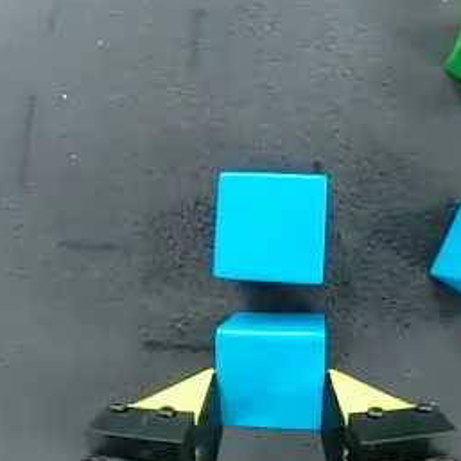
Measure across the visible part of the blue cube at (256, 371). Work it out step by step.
Actual span ≈ 3.0 cm
Edge pixels: (216, 370), (326, 373)
Apparent span = √((326 − 216)² + (373 − 370)²) = 110 px
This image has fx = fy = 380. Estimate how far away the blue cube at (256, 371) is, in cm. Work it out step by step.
Distance = focal length × actual span / apparent span = 380 × 3.0 / 110 = 10.4 cm
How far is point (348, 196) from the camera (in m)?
0.132
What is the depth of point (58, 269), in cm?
14.6
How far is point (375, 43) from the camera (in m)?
0.132
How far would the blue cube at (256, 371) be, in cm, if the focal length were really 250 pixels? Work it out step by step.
Distance = focal length × actual span / apparent span = 250 × 3.0 / 110 = 6.8 cm
